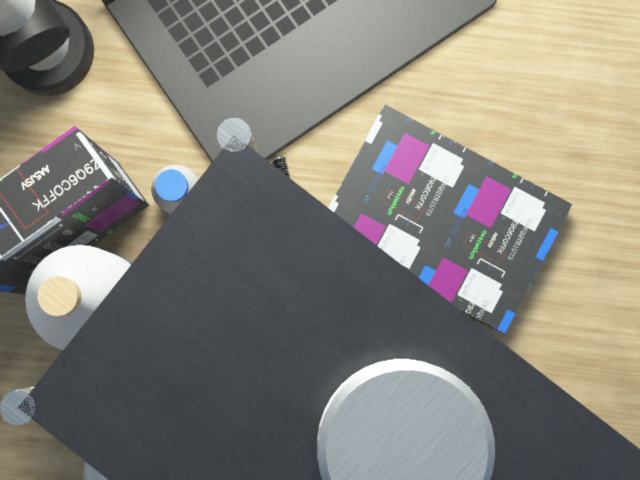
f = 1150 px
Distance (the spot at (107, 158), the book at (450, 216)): 343 millimetres
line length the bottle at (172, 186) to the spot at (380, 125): 224 millimetres
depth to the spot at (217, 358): 584 millimetres
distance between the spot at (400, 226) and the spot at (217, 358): 589 millimetres
